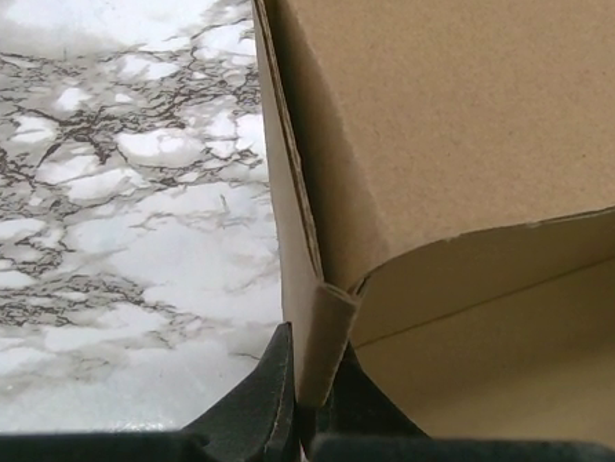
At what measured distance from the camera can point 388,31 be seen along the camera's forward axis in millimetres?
89

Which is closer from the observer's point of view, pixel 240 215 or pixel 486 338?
pixel 486 338

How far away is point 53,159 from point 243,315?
11.3cm

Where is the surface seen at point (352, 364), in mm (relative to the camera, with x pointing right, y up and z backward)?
(9, -28, -110)

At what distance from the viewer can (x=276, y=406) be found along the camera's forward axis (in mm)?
88

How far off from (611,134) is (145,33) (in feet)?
0.89

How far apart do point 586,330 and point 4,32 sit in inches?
12.50

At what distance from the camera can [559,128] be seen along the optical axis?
7.9 cm

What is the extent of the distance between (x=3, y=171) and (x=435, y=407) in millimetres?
217

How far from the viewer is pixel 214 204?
0.26 metres

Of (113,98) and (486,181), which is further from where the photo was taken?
(113,98)

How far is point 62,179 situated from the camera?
0.832 feet

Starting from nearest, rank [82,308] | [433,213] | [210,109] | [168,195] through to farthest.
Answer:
[433,213]
[82,308]
[168,195]
[210,109]

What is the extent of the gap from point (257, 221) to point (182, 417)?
0.318 ft

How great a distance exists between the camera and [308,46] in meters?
0.09

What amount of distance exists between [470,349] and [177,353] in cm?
12.9

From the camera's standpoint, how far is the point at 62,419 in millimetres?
210

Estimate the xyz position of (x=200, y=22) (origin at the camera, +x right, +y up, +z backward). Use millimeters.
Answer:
(-59, 115, -311)

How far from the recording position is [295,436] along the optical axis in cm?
7.9

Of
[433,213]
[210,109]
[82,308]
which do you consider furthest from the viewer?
[210,109]

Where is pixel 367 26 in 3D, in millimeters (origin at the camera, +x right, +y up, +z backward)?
(10, 33, -89)

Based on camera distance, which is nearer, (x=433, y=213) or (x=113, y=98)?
(x=433, y=213)

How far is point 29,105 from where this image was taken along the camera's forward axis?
0.874 feet
